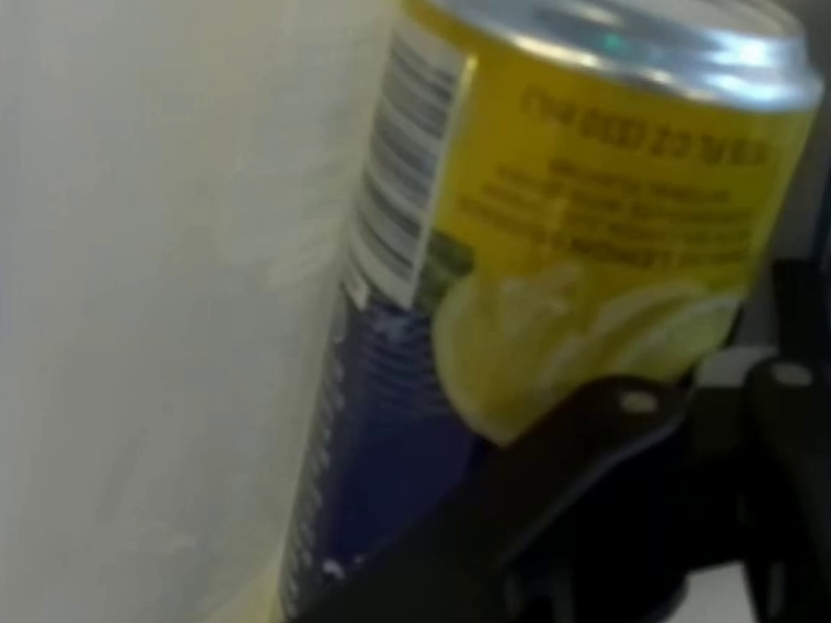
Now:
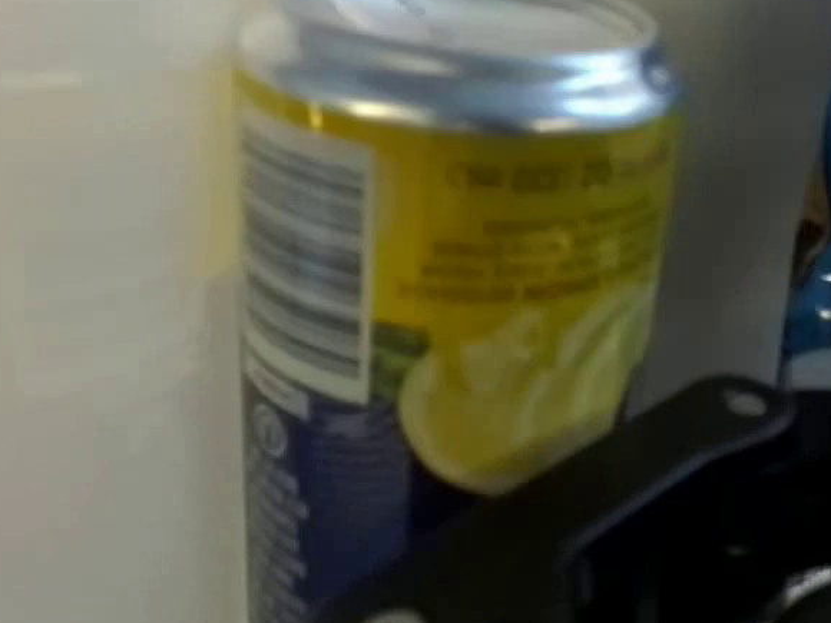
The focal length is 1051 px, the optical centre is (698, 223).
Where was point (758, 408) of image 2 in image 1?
on the gripper
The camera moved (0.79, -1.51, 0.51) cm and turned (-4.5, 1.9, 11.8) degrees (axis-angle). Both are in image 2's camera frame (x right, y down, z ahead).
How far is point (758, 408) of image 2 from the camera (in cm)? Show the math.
Match in image 1: it moves with the camera, so can't triangulate
Depth by eye ≈ 11.9 cm
